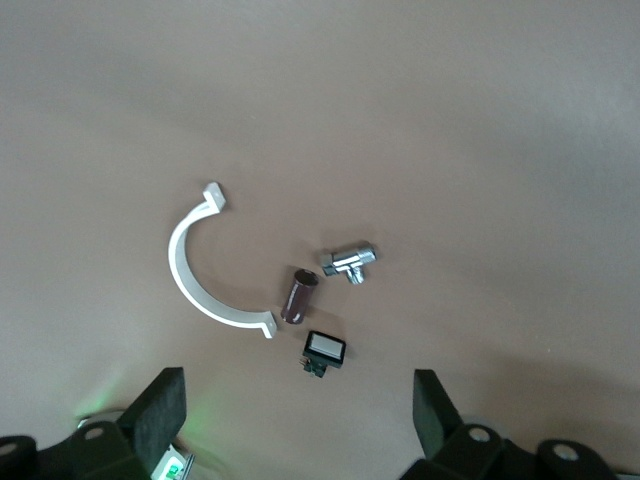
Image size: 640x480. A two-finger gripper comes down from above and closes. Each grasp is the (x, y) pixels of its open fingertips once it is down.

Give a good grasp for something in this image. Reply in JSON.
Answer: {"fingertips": [[281, 286], [319, 300]]}

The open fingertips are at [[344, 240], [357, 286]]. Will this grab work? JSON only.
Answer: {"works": true}

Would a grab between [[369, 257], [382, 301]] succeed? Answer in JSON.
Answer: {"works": false, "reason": "finger_hits_object"}

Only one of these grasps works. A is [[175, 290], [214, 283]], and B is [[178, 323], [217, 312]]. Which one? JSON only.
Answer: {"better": "A", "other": "finger_hits_object"}

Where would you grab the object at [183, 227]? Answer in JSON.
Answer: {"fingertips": [[176, 288], [210, 281]]}

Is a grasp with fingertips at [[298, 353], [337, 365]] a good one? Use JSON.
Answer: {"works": true}

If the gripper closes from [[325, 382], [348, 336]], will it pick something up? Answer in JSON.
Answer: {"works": true}

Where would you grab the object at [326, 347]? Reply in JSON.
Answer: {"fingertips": [[296, 342], [349, 359]]}

